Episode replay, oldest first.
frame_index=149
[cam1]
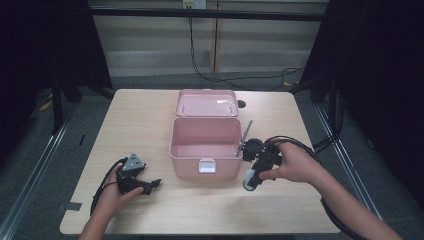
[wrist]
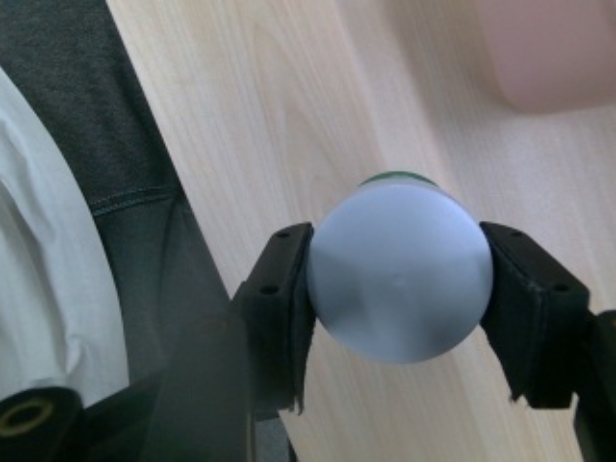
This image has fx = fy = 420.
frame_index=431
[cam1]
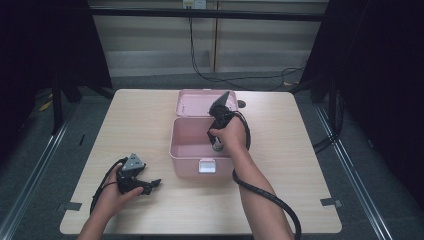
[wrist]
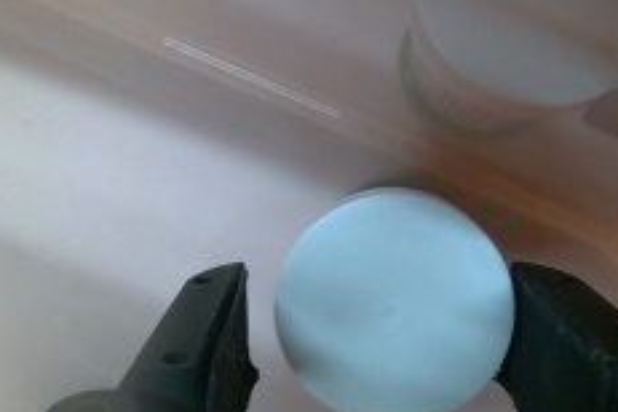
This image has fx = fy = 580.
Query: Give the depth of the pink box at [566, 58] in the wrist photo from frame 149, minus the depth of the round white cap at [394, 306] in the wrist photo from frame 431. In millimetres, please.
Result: 22 mm.
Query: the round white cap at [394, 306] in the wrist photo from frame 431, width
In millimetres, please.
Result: 36 mm.
